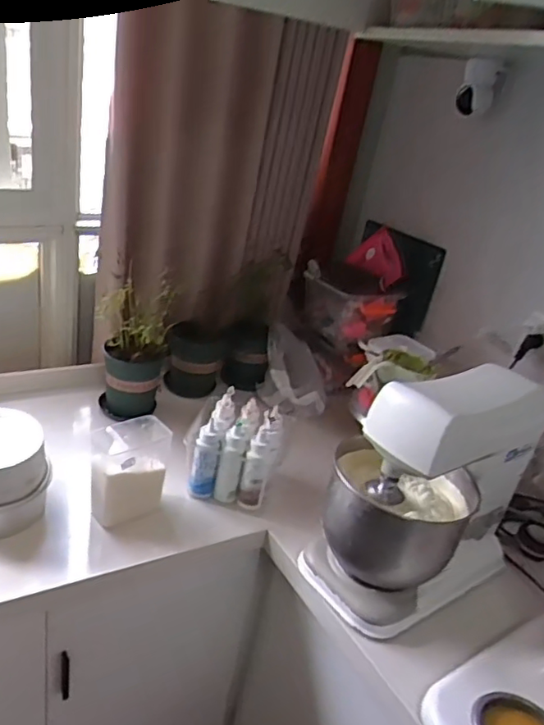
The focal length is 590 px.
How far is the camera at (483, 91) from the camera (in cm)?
124.9
